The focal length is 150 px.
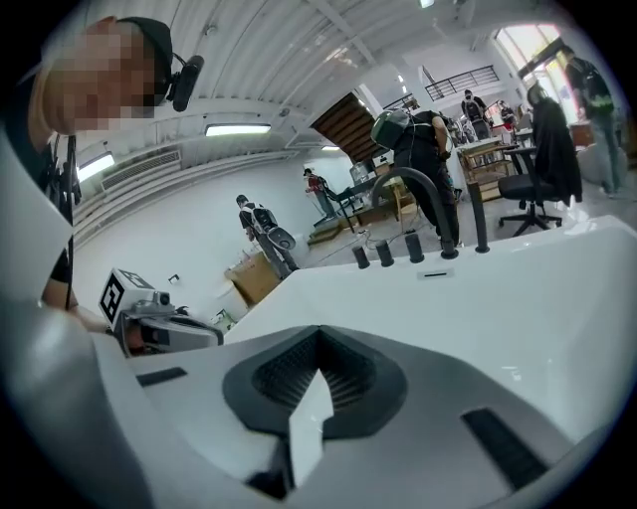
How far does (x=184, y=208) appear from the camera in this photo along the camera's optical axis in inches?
84.85

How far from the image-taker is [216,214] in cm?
254.8

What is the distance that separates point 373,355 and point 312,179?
435.4 cm

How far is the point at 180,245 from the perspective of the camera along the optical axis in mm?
2088

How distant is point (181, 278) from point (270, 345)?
3.101m

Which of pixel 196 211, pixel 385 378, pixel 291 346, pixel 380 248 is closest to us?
pixel 385 378

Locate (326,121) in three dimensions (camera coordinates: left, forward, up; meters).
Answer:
(-0.201, 3.121, 3.413)

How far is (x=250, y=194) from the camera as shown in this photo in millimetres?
3027

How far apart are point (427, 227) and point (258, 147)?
3904 mm

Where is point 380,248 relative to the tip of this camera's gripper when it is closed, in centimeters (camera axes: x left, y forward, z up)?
(-17.4, 28.3, 6.9)

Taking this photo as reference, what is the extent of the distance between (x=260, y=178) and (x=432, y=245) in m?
3.635

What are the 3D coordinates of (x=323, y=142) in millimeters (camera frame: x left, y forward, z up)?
(-148, 4011, 3447)

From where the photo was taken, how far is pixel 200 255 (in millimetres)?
2307

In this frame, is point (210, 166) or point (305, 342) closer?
point (305, 342)

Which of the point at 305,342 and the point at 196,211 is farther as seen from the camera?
the point at 196,211

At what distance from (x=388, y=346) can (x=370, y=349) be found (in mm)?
11

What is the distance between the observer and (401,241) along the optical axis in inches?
79.74

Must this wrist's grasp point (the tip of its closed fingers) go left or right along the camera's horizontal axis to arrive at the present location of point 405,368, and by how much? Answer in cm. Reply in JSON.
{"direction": "right", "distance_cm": 4.8}

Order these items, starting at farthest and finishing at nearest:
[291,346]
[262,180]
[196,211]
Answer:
1. [262,180]
2. [196,211]
3. [291,346]

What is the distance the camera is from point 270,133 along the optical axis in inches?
108.32

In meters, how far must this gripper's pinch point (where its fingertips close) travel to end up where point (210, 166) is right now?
3.562

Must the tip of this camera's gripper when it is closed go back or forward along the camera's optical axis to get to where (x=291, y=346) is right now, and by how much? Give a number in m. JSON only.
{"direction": "back", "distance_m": 0.030}

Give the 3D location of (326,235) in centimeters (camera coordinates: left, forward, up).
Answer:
(-19.5, 371.5, 47.0)

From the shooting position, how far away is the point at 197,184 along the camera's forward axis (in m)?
2.319

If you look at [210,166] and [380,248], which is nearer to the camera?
[380,248]

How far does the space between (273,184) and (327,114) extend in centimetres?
227.6

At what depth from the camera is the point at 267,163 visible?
333.5 centimetres
